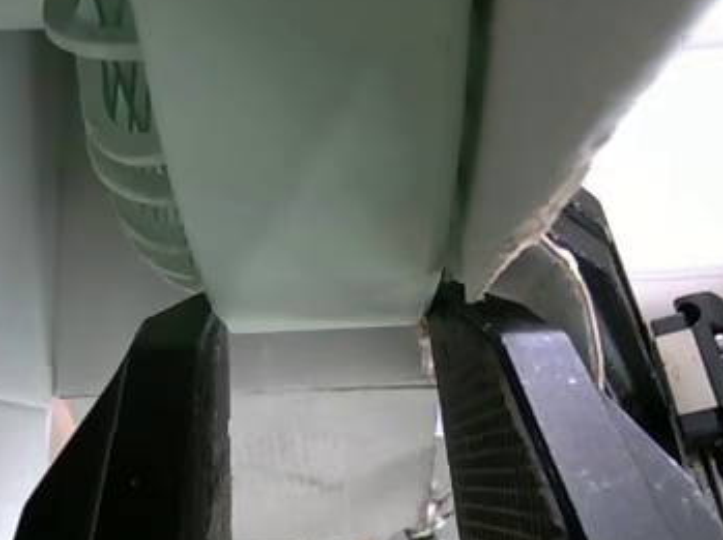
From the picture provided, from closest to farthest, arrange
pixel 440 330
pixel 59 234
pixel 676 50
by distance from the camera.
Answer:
1. pixel 676 50
2. pixel 440 330
3. pixel 59 234

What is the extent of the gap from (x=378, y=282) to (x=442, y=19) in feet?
0.104

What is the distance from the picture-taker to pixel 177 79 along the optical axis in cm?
6.3

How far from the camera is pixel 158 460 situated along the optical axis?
0.066 meters

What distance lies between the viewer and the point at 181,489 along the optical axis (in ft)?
0.210

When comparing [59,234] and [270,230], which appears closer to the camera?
[270,230]

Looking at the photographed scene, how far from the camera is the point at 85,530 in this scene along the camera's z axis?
0.061 m

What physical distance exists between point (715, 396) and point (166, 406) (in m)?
0.142

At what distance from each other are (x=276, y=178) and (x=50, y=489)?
0.032m

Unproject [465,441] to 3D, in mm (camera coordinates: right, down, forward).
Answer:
(10, 17, 84)

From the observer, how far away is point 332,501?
0.660ft

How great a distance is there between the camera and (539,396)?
0.070 m

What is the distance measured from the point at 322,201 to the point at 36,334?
0.353 feet

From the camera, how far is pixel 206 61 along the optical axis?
0.062 meters

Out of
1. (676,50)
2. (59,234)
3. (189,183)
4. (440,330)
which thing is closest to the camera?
(676,50)

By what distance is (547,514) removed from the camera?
2.44 inches

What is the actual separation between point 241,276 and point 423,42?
0.032 m

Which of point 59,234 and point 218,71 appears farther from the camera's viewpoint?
point 59,234

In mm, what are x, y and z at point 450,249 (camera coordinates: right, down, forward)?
(9, -2, 82)

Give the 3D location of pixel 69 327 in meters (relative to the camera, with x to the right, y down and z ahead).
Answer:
(-0.063, 0.012, 0.171)

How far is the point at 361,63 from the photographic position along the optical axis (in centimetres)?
6.3
